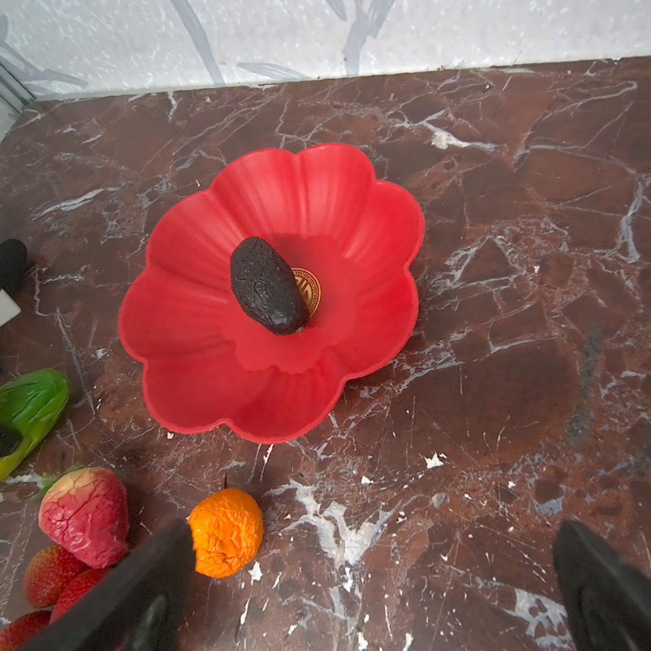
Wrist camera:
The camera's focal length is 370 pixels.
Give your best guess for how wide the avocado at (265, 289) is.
approximately 1.9 inches

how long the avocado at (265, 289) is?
approximately 3.4 inches

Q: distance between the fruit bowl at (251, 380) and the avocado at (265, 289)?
approximately 2.8 inches

